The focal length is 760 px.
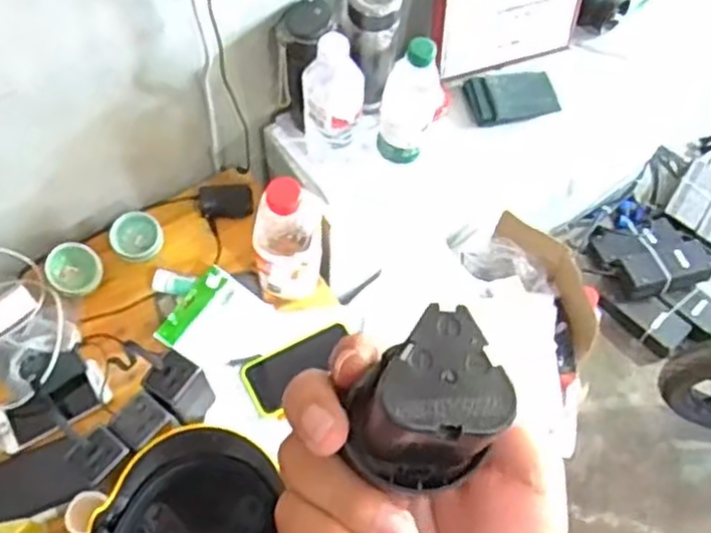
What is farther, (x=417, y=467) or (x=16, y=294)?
(x=16, y=294)

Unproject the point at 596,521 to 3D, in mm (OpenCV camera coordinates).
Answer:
(422, 448, 1320)

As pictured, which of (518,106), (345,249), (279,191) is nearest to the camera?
(279,191)

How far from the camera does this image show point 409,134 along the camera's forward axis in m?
0.92

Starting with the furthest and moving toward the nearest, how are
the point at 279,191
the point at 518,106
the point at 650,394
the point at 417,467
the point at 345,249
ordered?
the point at 650,394
the point at 345,249
the point at 518,106
the point at 279,191
the point at 417,467

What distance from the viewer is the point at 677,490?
139.5 cm

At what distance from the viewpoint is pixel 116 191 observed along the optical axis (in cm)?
97.8

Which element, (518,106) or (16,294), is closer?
(16,294)

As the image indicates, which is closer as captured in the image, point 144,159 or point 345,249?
point 144,159

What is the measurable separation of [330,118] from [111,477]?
0.46 m

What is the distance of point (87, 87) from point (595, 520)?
1081mm

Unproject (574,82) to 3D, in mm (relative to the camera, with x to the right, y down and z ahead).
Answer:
(490, -410, 1678)

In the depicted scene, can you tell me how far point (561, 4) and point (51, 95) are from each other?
0.67 metres

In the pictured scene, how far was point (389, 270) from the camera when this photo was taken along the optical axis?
1.19m

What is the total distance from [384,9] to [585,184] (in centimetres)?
88.7

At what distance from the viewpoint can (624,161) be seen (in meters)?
1.64

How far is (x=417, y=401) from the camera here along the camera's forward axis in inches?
7.97

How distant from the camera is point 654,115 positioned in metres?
1.73

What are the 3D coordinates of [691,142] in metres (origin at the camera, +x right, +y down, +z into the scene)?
(0.767, -0.284, 1.713)

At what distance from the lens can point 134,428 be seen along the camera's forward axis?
0.79 metres

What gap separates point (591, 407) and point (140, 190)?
3.099 feet

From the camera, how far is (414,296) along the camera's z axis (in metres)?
1.18

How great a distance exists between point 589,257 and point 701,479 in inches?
18.82
